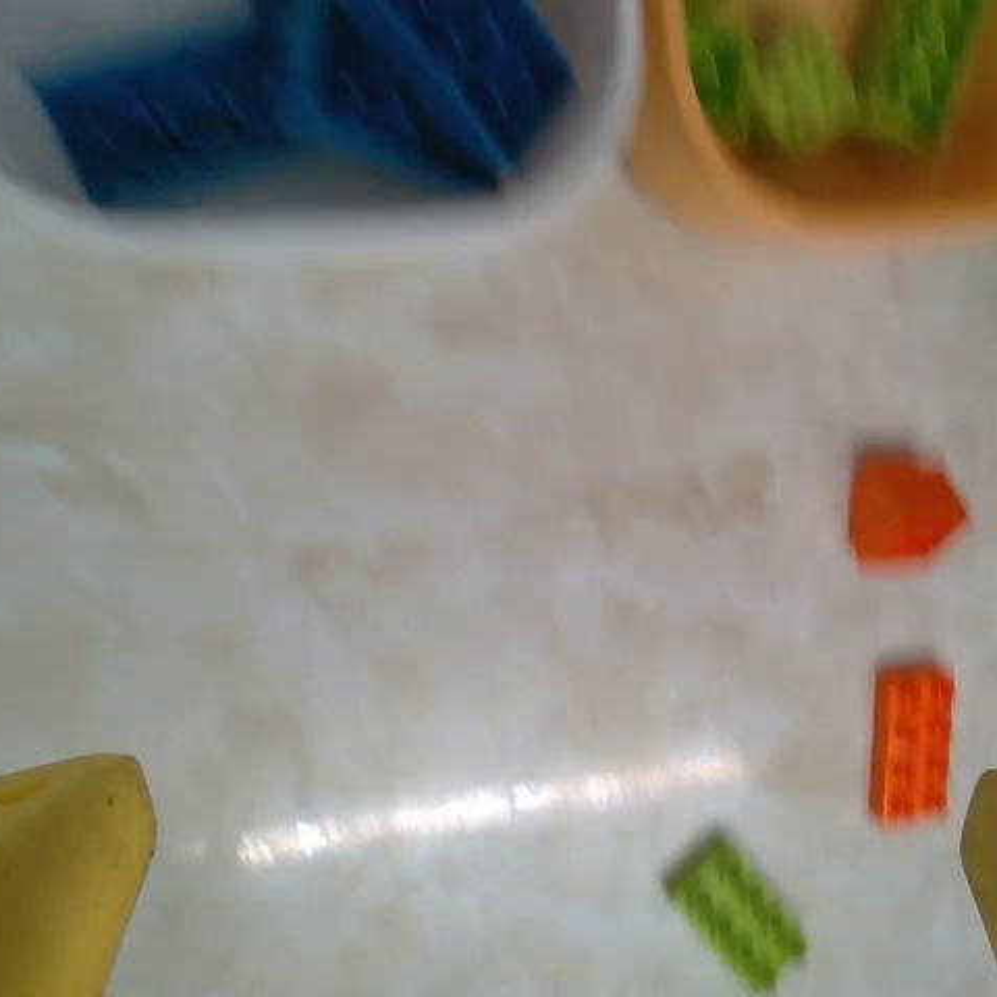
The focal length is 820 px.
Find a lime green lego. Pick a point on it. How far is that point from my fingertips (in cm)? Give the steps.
Where the fingertips would meet: at (560, 803), depth ≈ 9.4 cm
Lime green lego: at (725, 898), depth ≈ 30.8 cm
Forward = object depth - fingertip depth = 30.8 - 9.4 = 21.4 cm
Right of the fingertips ≈ 6.5 cm
Down from the fingertips ≈ 11.5 cm
Distance = √(forward² + right² + down²) = √(21.4² + 6.5² + 11.5²) = 25.1 cm
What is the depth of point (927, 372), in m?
0.32
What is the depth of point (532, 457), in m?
0.27
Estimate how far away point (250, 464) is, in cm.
24.6
